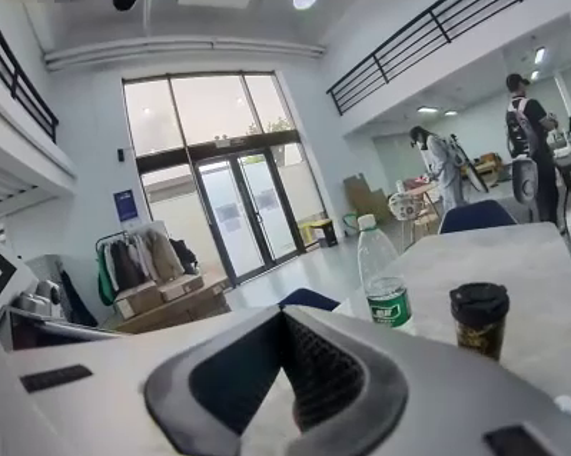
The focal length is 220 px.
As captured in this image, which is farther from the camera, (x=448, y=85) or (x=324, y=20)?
(x=324, y=20)

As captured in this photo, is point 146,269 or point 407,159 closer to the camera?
point 146,269

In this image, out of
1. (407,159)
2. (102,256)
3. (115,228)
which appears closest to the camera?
(102,256)

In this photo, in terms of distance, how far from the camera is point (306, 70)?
15.854ft

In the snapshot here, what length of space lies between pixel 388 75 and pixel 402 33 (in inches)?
35.84

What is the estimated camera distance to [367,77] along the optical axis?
391.0cm

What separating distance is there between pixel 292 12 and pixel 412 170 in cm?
592.8

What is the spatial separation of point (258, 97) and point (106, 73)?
3.25 m

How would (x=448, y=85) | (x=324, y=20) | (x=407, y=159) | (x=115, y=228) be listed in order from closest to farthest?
(x=115, y=228) < (x=448, y=85) < (x=324, y=20) < (x=407, y=159)

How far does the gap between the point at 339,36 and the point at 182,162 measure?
475.7 cm

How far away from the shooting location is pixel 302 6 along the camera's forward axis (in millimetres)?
3110

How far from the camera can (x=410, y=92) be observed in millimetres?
3336

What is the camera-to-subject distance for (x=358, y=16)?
3.38 metres

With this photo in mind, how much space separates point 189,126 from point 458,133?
7752mm

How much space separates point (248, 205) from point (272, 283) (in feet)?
5.22

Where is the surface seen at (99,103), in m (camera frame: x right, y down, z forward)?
(-3.240, -2.074, 2.655)

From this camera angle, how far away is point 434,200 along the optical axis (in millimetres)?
2828

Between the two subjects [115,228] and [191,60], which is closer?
[115,228]

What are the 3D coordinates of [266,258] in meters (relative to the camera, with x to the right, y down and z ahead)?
(-0.363, 0.595, 4.254)

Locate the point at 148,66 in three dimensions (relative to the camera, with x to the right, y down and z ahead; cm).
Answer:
(-267.9, -307.1, 306.4)

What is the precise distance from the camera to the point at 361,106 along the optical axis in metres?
4.34

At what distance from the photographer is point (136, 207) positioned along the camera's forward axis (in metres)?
2.94

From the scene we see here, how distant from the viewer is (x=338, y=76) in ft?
15.16
